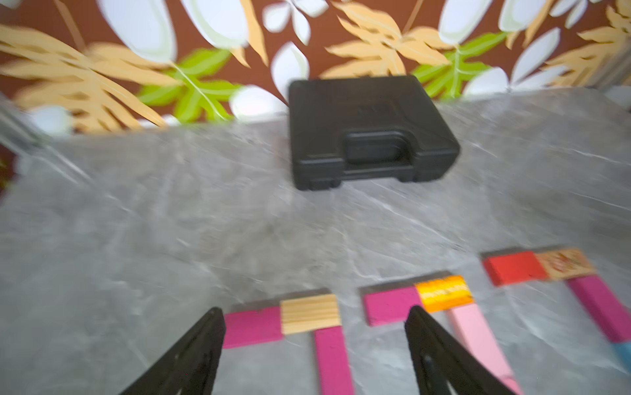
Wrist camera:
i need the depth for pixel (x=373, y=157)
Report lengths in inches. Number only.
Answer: 12.7
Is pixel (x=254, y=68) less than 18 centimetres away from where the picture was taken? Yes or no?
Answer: No
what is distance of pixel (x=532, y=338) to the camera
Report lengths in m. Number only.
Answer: 0.235
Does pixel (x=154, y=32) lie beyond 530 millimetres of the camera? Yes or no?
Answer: No
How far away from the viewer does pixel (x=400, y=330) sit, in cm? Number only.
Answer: 23.6
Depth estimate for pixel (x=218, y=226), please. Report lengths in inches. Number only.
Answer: 11.7
